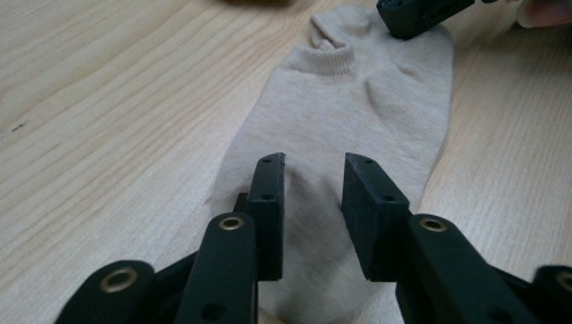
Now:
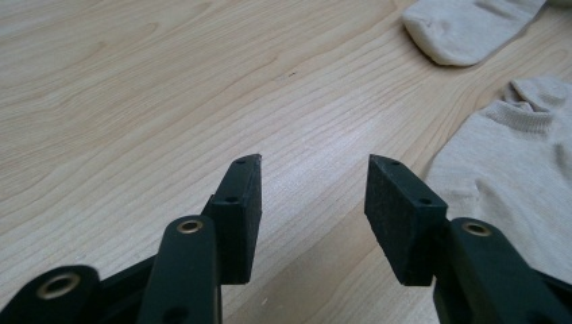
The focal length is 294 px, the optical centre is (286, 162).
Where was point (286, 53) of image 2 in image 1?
[20, 90]
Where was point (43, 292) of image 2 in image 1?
on the gripper
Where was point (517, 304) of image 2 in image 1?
on the gripper
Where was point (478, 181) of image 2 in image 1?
hidden
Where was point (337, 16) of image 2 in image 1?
[115, 15]
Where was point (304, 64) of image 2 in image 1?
[45, 104]
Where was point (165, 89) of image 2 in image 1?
out of view
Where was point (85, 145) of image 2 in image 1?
out of view
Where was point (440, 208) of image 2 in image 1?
on the gripper
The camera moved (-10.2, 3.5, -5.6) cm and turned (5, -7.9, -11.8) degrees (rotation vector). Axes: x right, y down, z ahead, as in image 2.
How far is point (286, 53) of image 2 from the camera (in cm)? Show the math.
Match in image 1: (20, 90)
Lens distortion: small
With the camera's turn undone = (20, 90) rotated by (-5, 7.9, 11.8) degrees = (105, 80)
Disparity in x = 105 - 286 = -181 px
Pixels from centre = 105 - 286 = -181 px
Depth = (focal length · move right - pixels from centre · move ahead) / disparity = (294 · (-10.2) - (-181) · (-5.6)) / (-181) = (-2998.8 - 1013.6) / (-181) = -4012.4 / (-181) = 22.2 cm
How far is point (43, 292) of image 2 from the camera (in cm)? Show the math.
Match in image 1: it moves with the camera, so can't triangulate
Depth by eye ≈ 5.2 cm
